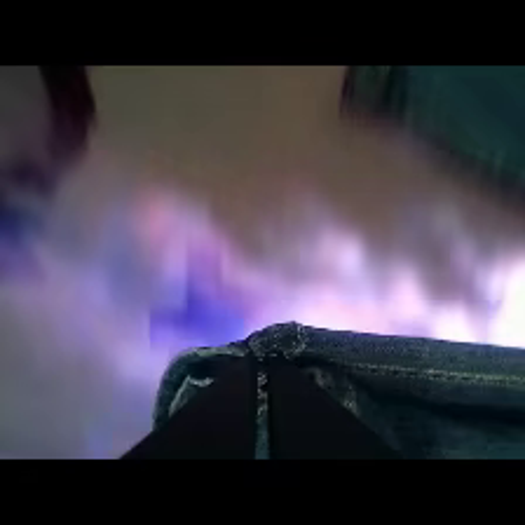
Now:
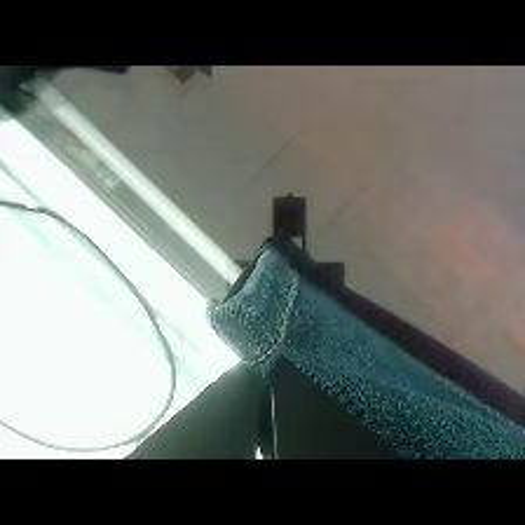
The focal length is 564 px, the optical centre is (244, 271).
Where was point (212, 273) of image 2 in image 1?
out of view
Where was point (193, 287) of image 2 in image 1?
out of view
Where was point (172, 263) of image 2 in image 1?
out of view
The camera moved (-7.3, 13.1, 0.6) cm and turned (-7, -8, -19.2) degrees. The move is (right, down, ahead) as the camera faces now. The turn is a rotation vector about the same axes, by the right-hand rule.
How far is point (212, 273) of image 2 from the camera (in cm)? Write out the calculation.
In image 1: out of view, so can't triangulate
Depth ≈ 38.8 cm
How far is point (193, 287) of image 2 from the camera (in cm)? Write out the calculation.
In image 1: out of view, so can't triangulate
Depth ≈ 38.8 cm
